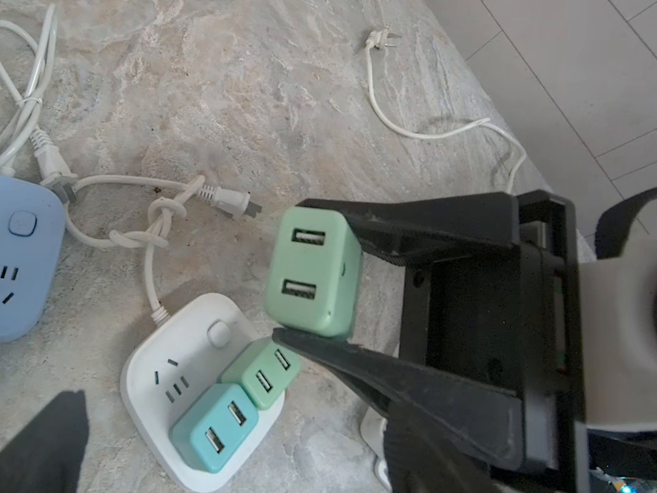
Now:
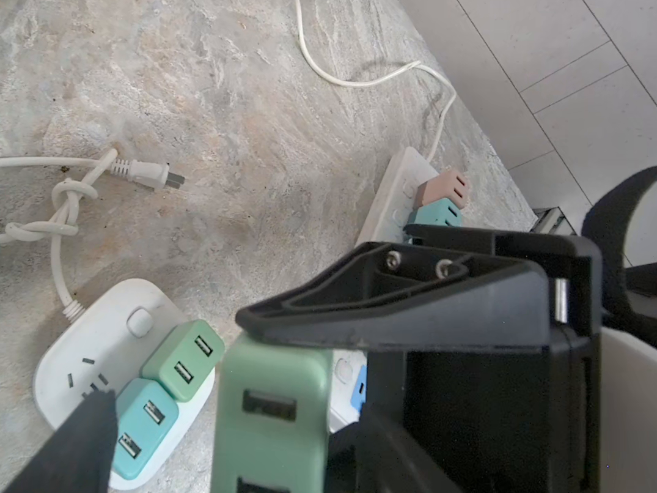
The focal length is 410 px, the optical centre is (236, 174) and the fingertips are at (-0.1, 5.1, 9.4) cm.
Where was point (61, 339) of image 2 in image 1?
[149, 339]
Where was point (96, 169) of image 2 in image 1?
[186, 192]
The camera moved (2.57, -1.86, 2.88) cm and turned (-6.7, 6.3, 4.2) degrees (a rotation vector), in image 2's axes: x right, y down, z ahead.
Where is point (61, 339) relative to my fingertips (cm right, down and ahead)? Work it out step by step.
In image 1: (149, 339)
Lens distortion: small
Without the rotation = (149, 339) rotated by (6.7, -6.3, -4.2) degrees = (116, 297)
Shift in x = 116 − 61 = 55 px
Pixels from centre = 116 − 236 = -120 px
Depth = (focal length × move right − pixels from centre × move ahead) ÷ shift = (410 × 2.57 − (-120) × 2.88) ÷ 55 = (1053.7 − (-345.6)) ÷ 55 = 1399.3 ÷ 55 = 25.4 cm
Right of the camera ≈ -10.8 cm
Down from the camera ≈ 9.5 cm
From the fingertips = (right, down, depth) − fingertips = (-10.8, 9.5, 25.4) − (-0.1, 5.1, 9.4) = (-10.7, 4.4, 16.0) cm
Between the fingers? no
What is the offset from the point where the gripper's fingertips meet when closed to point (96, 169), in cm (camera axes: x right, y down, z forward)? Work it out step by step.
In image 1: (186, 192)
Lens distortion: small
Without the rotation = (186, 192) rotated by (6.7, -6.3, -4.2) degrees = (139, 149)
Shift in x = 139 − 96 = 43 px
Pixels from centre = 139 − 236 = -97 px
Depth = (focal length × move right − pixels from centre × move ahead) ÷ shift = (410 × 2.57 − (-97) × 2.88) ÷ 43 = (1053.7 − (-279.36)) ÷ 43 = 1333.06 ÷ 43 = 31.0 cm
Right of the camera = (x − centre x) × depth ÷ focal length = (96 − 236) × 31.0 ÷ 410 = -10.6 cm
Down from the camera = (y − centre y) × depth ÷ focal length = (169 − 174) × 31.0 ÷ 410 = -0.4 cm
From the fingertips = (right, down, depth) − fingertips = (-10.6, -0.4, 31.0) − (-0.1, 5.1, 9.4) = (-10.5, -5.5, 21.6) cm
Between the fingers? no
